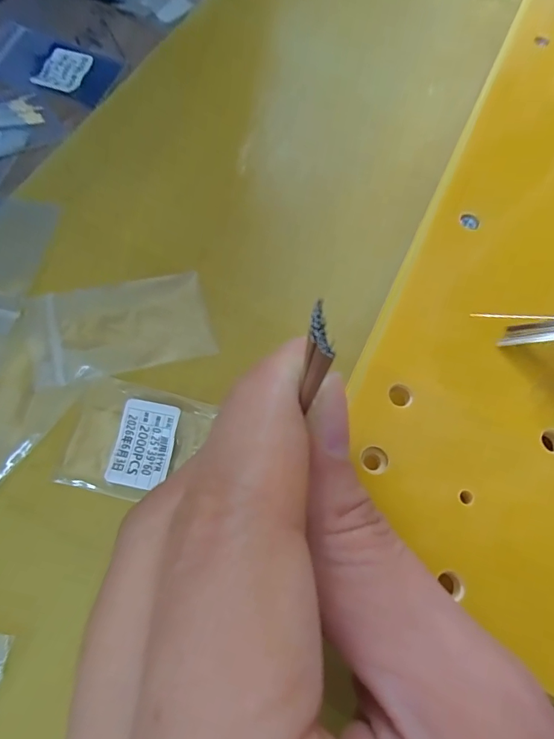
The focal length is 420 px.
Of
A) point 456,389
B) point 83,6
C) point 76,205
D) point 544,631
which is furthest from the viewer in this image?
point 83,6

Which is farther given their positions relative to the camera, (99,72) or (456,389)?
(99,72)

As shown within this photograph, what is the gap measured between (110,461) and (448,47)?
0.270 metres

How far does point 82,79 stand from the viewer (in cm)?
22.3

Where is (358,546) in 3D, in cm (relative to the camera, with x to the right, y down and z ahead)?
(1.2, 2.7, 6.2)

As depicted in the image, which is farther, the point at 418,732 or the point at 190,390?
the point at 190,390

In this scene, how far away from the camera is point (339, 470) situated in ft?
0.223

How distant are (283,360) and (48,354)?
11.7 cm

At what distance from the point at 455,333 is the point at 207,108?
0.172 metres

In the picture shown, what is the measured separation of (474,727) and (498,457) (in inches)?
2.28

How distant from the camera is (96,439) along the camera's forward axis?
5.71 inches

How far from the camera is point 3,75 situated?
0.712 ft

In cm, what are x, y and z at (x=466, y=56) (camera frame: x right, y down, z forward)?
(10.0, -16.4, 24.0)

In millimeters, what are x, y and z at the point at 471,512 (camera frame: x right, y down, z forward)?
(42, 31, 90)

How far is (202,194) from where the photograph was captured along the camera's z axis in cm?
19.1

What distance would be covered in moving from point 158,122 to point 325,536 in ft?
0.686

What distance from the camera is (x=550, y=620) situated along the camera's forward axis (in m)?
0.080

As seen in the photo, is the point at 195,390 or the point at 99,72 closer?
the point at 195,390

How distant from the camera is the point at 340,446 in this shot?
0.231 ft

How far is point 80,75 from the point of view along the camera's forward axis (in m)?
0.223

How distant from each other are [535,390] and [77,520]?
14.2cm

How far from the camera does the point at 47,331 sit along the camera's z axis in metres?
0.155

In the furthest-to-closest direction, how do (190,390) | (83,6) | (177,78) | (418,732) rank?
(83,6) → (177,78) → (190,390) → (418,732)
